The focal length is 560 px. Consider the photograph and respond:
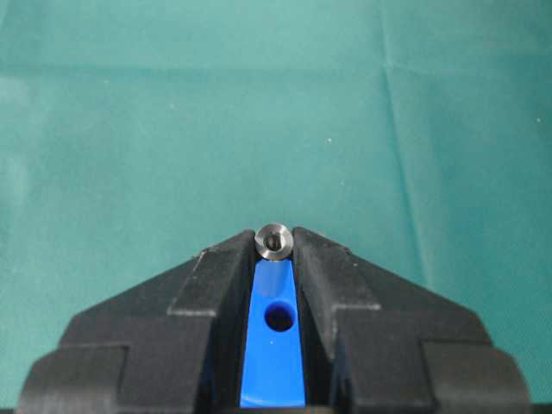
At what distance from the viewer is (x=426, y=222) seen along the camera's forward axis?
0.937 feet

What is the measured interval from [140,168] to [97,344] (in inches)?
8.54

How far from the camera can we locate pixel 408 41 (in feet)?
1.058

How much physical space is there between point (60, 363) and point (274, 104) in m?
0.244

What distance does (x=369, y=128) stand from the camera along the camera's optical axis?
11.90 inches

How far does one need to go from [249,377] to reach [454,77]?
0.204 m

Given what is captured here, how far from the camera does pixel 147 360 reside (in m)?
0.077

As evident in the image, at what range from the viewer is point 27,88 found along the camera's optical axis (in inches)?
11.82

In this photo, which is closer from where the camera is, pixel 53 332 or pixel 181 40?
pixel 53 332

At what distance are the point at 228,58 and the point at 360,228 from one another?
120 millimetres

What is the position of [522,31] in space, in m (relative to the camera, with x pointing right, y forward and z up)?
(0.147, 0.330, 0.108)

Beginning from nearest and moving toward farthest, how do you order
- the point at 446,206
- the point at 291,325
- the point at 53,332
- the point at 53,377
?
the point at 53,377 < the point at 291,325 < the point at 53,332 < the point at 446,206

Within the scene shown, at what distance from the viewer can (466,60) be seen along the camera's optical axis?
320 millimetres

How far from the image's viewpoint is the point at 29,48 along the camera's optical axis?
30.9 cm

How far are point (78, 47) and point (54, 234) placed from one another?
10.9 cm

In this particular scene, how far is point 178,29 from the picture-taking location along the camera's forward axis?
1.043 ft

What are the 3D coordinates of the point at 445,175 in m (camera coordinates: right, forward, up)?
(0.091, 0.295, 0.021)

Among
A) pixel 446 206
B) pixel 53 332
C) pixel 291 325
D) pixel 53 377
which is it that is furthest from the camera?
pixel 446 206

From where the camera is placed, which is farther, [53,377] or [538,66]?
[538,66]

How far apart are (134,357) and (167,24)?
27.6cm

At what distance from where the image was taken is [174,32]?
1.040 ft

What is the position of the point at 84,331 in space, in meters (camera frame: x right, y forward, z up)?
(-0.028, 0.083, -0.017)
